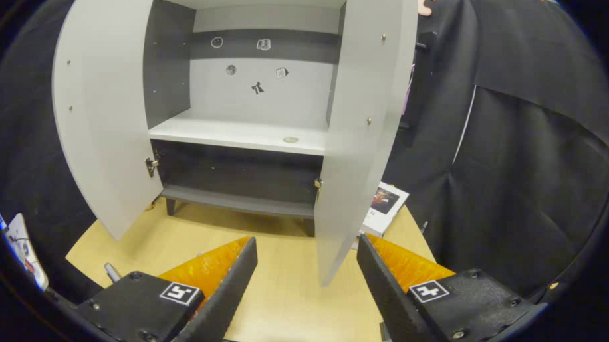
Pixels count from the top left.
<question>Between the cabinet at pixel 254,132 and point 175,176, how much farther out is the latter?</question>
<answer>11.5 cm</answer>
<question>Between point 321,19 and point 424,40, how much farther out is the latter?</question>
<answer>18.5 cm</answer>
<question>Between point 294,11 and point 193,168, how much farther out is the latter?</question>
<answer>23.2 cm</answer>
<question>Between point 386,73 and point 217,225, how much farther out is the latter?</question>
<answer>48.9 cm</answer>
<question>The cabinet at pixel 254,132 from point 424,40, distance?</question>
<answer>91.2 cm</answer>
